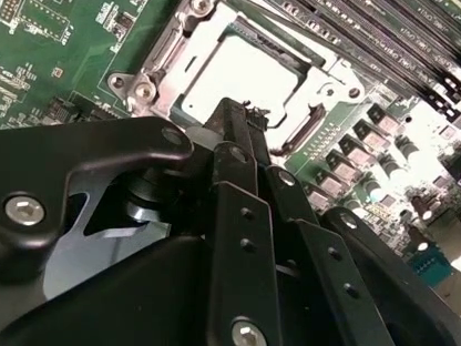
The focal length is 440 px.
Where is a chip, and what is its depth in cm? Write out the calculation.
Position in the image: (242, 74)
Endpoints: (204, 68), (280, 118)
Apparent size = √((280 - 204)² + (118 - 68)²) = 91 px
Actual size ≈ 4.2 cm
Depth = focal length × actual size / apparent size = 440 × 4.2 / 91 = 20.3 cm
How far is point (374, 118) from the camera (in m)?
0.208
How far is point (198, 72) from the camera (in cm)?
19.3
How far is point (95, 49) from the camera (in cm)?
19.5
